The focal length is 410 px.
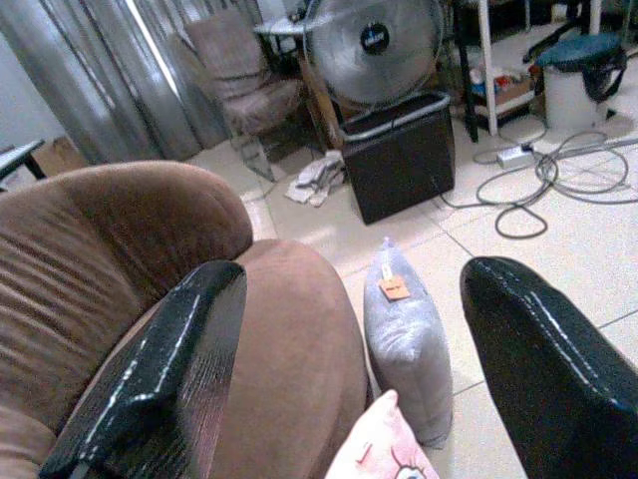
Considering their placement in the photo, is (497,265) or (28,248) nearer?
(497,265)

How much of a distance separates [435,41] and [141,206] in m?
1.071

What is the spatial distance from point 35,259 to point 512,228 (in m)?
1.254

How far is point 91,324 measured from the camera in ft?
2.686

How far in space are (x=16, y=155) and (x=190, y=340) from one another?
62.50 inches

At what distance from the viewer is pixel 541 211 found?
4.238ft

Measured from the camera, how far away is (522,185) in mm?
1430

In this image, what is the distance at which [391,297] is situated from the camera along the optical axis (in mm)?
690

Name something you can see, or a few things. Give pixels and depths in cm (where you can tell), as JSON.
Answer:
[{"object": "black box", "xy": [404, 150]}, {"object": "brown sofa", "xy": [121, 270], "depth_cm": 88.0}, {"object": "fan", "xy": [374, 45], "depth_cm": 130.7}, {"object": "grey pillow", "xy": [404, 334], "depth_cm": 62.5}, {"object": "pink pillow", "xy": [374, 450], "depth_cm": 50.2}]

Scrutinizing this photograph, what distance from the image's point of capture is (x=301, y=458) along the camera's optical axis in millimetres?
534

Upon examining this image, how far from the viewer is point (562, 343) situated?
6.5 centimetres

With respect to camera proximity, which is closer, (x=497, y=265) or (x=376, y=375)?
(x=497, y=265)

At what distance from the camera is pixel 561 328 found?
0.068 metres

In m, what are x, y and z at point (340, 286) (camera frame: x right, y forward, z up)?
(0.038, 0.798, -0.093)

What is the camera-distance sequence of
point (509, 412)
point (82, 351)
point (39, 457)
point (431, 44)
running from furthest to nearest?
point (431, 44) > point (82, 351) > point (39, 457) > point (509, 412)

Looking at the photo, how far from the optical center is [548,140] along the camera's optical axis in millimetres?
1600

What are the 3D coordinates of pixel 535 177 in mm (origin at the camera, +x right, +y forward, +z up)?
(763, 1442, 221)

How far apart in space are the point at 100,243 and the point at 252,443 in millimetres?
559
